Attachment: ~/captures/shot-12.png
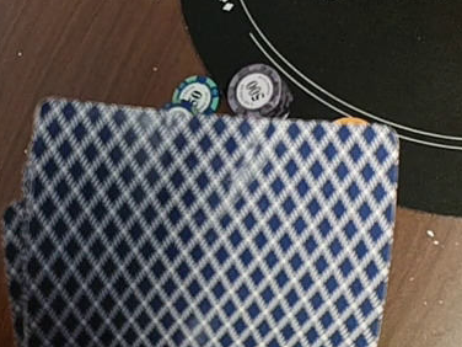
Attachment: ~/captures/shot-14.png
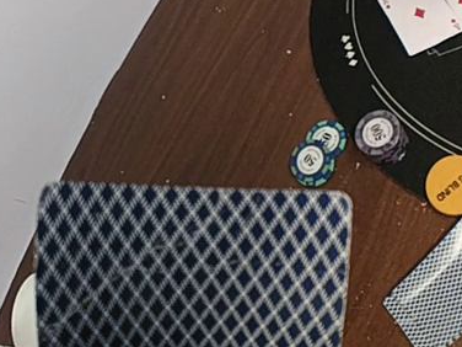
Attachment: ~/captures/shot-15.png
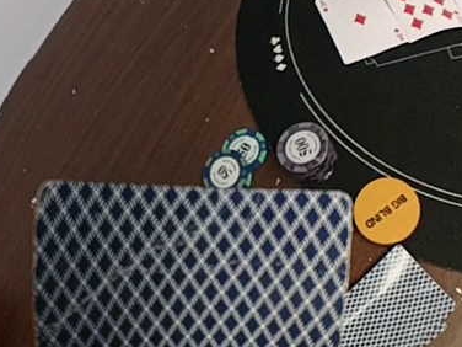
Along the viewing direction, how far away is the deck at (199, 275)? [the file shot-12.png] 59 mm, roughly.
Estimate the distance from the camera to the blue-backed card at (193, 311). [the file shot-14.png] Maybe 66 mm.
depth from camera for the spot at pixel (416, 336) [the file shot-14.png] It's roughly 276 mm from the lens.
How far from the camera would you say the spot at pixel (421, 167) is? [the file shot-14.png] About 319 mm from the camera.
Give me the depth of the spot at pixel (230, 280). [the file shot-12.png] That's 60 mm.
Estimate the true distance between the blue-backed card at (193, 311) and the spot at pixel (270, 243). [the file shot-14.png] 17 mm or so.
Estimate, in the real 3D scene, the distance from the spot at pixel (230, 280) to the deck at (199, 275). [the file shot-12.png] About 5 mm, straight-line.
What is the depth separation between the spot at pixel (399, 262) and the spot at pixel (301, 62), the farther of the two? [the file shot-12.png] 44 mm behind.
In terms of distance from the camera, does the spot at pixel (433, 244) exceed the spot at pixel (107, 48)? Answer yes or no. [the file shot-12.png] No
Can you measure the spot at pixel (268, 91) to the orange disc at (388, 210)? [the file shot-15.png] They're about 147 mm apart.
